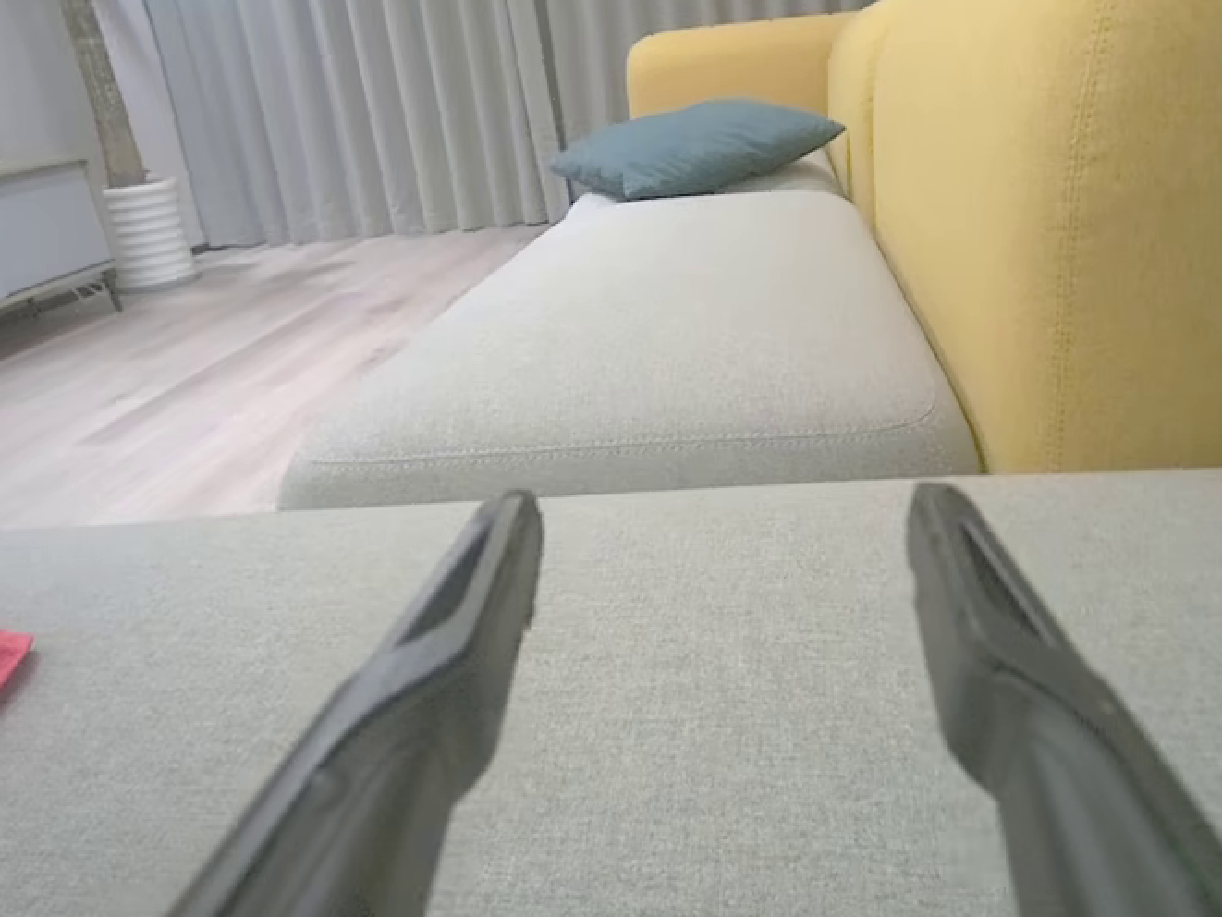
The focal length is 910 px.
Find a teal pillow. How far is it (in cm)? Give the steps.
Location: (688, 150)
Endpoints: (572, 179), (825, 118)
Size in the image = √((825 - 572)² + (179 - 118)²) = 260 px
Actual size ≈ 51.9 cm
Depth = focal length · actual size / size in the image = 910 · 51.9 / 260 = 181.7 cm
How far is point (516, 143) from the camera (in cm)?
374.3
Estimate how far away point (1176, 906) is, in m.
0.065
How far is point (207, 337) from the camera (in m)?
2.524
